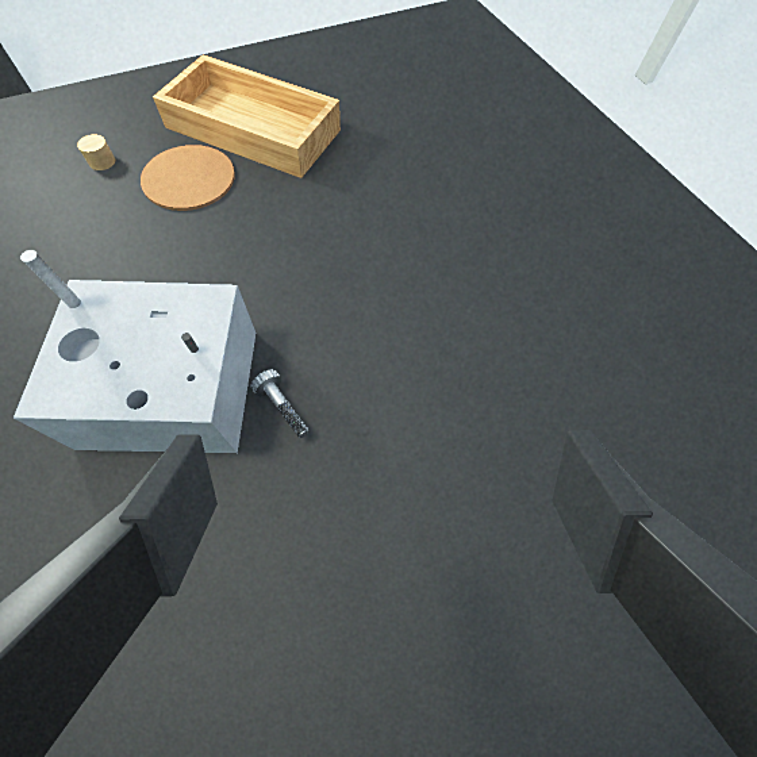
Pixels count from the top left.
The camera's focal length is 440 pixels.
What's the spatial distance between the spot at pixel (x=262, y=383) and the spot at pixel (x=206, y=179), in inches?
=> 10.3
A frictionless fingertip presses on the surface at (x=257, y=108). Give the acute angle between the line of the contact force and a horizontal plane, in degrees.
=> 89
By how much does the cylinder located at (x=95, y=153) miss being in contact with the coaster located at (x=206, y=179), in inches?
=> 1.5
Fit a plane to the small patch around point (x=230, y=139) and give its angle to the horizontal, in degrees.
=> 90
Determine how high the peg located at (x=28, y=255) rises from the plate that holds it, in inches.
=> 1.9
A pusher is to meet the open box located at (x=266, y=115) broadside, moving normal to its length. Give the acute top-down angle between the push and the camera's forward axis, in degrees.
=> 25
